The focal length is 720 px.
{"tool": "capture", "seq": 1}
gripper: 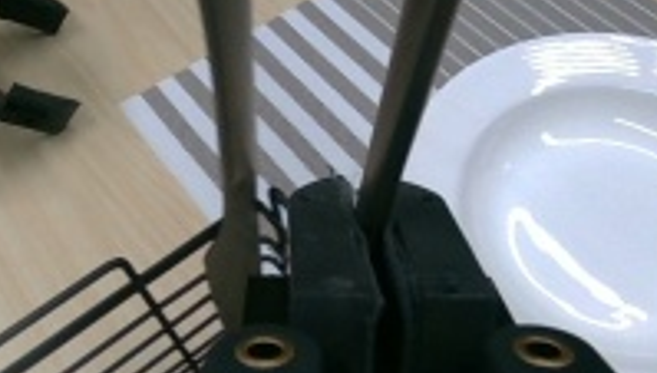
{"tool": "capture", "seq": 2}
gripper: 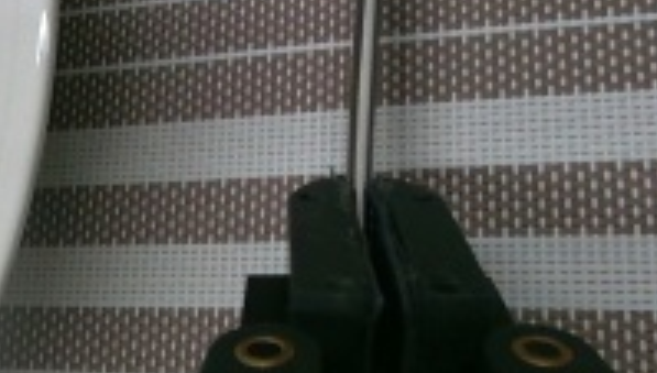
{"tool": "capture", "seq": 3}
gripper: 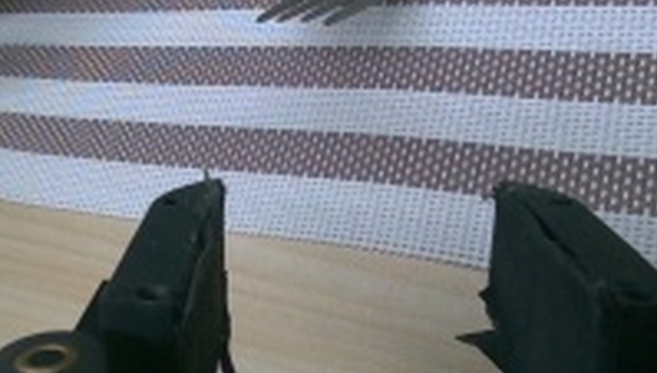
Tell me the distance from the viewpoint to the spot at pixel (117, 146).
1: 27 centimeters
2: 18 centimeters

2

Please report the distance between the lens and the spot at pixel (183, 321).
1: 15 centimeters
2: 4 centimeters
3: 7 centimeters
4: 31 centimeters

3

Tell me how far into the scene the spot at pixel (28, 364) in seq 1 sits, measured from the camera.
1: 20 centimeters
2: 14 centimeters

1

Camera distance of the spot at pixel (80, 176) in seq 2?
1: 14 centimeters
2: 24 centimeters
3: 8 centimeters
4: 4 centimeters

1

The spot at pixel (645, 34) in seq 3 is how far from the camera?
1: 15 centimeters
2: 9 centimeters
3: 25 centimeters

1

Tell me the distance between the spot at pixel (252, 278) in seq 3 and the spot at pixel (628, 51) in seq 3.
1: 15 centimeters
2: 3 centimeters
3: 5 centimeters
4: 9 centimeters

4

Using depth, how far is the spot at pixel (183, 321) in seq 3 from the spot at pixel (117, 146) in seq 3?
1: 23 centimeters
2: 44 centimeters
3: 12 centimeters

3

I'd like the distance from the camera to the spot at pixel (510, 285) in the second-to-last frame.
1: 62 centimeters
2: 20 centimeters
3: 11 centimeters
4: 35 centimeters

3

